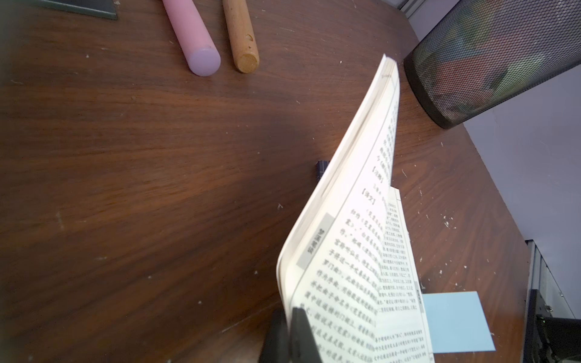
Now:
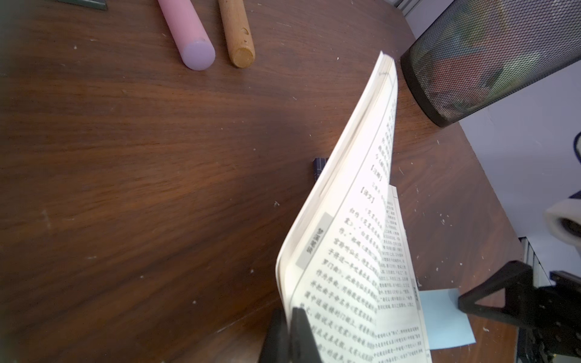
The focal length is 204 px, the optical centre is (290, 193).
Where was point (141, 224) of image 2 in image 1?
[149, 226]
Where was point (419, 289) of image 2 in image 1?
[423, 291]
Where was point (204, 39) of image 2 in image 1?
[210, 46]
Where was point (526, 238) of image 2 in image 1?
[532, 241]
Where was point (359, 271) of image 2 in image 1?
[359, 272]
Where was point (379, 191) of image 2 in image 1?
[380, 192]
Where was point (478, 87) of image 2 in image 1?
[482, 89]
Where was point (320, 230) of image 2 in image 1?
[321, 231]
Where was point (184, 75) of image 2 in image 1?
[190, 81]
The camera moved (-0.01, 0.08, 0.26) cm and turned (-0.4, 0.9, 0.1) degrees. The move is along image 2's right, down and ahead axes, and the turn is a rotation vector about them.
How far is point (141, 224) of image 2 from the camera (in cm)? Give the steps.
Same point in image 1: (149, 226)
Lens distortion: small
Without the rotation = (149, 226) rotated by (0.4, -0.9, -0.1) degrees = (144, 225)
Disparity in x = 144 - 141 = 3 px, too small to triangulate
Estimated depth ≈ 11.8 cm
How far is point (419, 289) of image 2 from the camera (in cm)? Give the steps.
Same point in image 1: (423, 291)
Lens distortion: small, but non-square pixels can throw off triangulation
Estimated depth ≈ 23.6 cm
